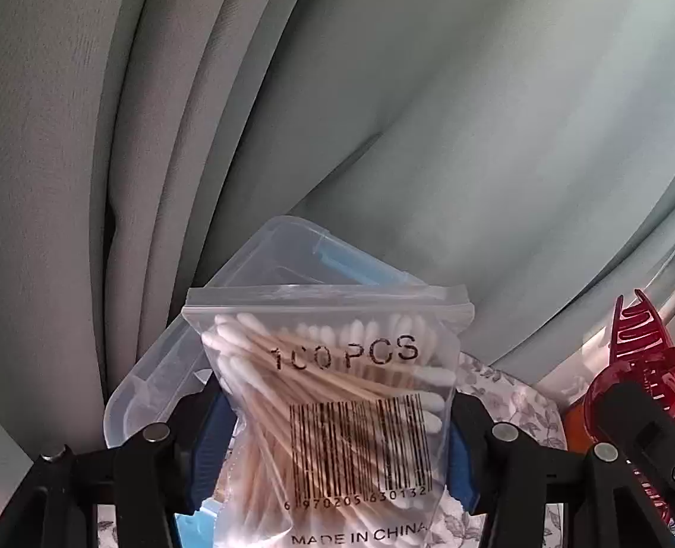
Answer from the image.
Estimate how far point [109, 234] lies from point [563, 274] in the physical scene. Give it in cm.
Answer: Approximately 49.6 centimetres.
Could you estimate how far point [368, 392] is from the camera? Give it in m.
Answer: Approximately 0.099 metres.
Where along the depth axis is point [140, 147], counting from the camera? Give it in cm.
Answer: Approximately 19.7 centimetres.
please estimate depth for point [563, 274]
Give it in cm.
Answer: Approximately 40.8 centimetres.
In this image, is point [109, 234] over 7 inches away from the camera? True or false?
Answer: True.
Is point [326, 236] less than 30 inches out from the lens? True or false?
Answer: True.
